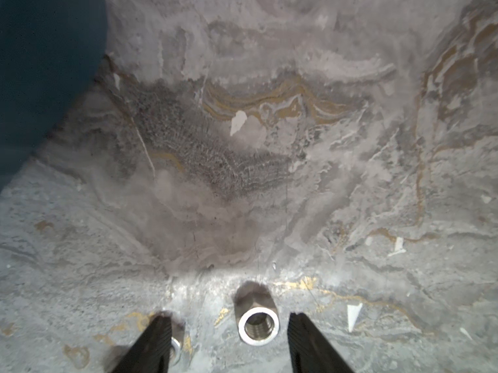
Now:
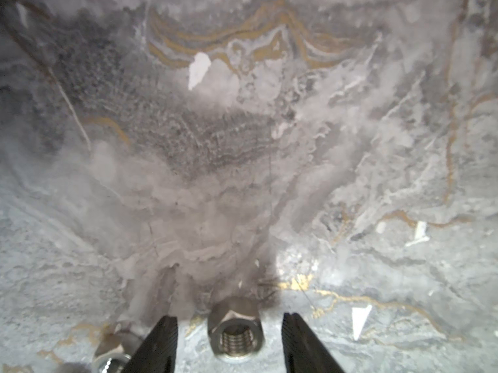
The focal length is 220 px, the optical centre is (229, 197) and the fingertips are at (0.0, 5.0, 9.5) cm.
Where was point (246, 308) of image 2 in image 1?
[266, 302]
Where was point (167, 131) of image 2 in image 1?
[212, 164]
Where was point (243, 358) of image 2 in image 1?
[260, 344]
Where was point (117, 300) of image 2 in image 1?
[163, 293]
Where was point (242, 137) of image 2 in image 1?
[267, 170]
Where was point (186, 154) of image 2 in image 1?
[225, 181]
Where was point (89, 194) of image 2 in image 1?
[150, 209]
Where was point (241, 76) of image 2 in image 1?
[268, 127]
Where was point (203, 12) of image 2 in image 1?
[243, 83]
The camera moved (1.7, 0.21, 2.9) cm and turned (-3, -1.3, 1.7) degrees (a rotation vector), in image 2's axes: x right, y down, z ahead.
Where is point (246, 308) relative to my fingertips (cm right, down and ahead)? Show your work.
Match in image 1: (266, 302)
Lens distortion: small
With the camera's turn undone = (266, 302) rotated by (3, 1.3, -1.7) degrees = (273, 287)
Disparity in x = 273 - 246 = 27 px
Pixels from centre = 273 - 229 = 44 px
Depth = (focal length · move right - pixels from centre · move ahead) / disparity = (220 · 1.7 - 44 · 2.9) / 27 = (374 - 127.6) / 27 = 246.4 / 27 = 9.1 cm
Right of the camera ≈ 0.7 cm
Down from the camera ≈ 4.3 cm
From the fingertips = (right, down, depth) - fingertips = (0.7, 4.3, 9.1) - (0.0, 5.0, 9.5) = (0.7, -0.7, -0.4) cm
If I closed now, would that point be between the fingertips? yes
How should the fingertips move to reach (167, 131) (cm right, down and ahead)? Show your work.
Match in image 1: (212, 164)
Lens distortion: small
With the camera's turn undone = (212, 164) rotated by (3, 1.3, -1.7) degrees = (216, 153)
Disparity in x = 216 - 167 = 49 px
Pixels from centre = 216 - 229 = -13 px
Depth = (focal length · move right - pixels from centre · move ahead) / disparity = (220 · 1.7 - (-13) · 2.9) / 49 = (374 - (-37.7)) / 49 = 411.7 / 49 = 8.4 cm
Right of the camera = (x - centre x) · depth / focal length = (167 - 229) · 8.4 / 220 = -2.4 cm
Down from the camera = (y - centre y) · depth / focal length = (131 - 197) · 8.4 / 220 = -2.5 cm
From the fingertips = (right, down, depth) - fingertips = (-2.4, -2.5, 8.4) - (0.0, 5.0, 9.5) = (-2.4, -7.5, -1.1) cm
If I closed now, would that point be between the fingertips? no
